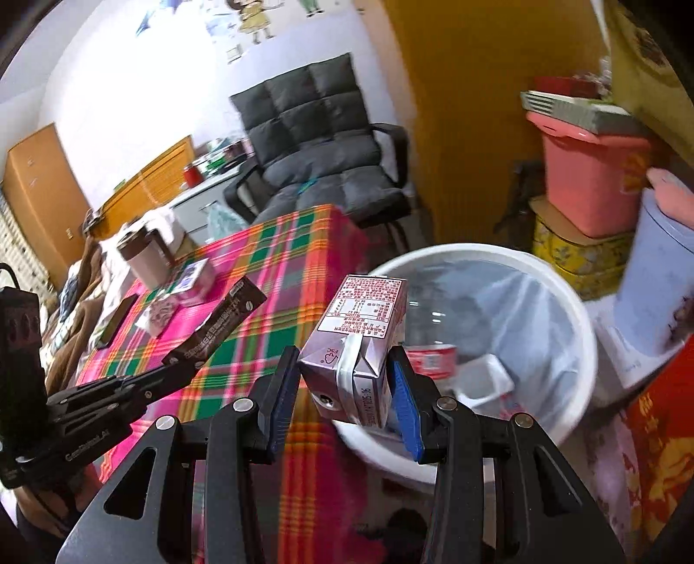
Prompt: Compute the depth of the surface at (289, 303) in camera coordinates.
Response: Around 30.3 cm

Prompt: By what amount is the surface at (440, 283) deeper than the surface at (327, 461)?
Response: Around 12.7 cm

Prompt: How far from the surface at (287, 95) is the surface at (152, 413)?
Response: Around 86.5 cm

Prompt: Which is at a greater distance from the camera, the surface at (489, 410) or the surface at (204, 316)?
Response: The surface at (204, 316)

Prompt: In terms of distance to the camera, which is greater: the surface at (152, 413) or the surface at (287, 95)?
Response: The surface at (287, 95)

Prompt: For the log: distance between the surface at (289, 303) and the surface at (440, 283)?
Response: Around 17.5 cm

